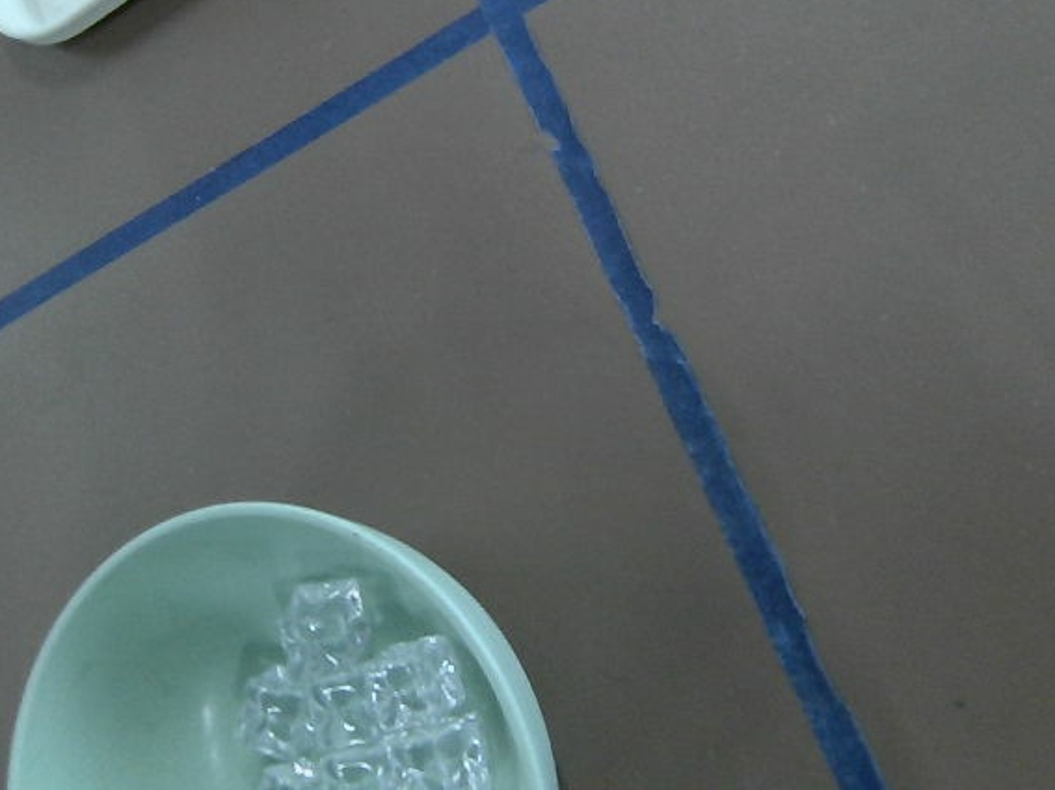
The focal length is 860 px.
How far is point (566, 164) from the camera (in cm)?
24.1
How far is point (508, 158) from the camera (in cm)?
24.7
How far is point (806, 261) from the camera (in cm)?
21.7
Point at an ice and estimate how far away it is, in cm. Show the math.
Position in the image: (322, 627)
Opposite edges: (316, 581), (331, 669)
Span in pixels = √((331 - 316)² + (669 - 581)²) = 89 px
Actual span ≈ 2.4 cm
Distance from the camera = focal length · actual span / span in pixels = 860 · 2.4 / 89 = 23.2 cm
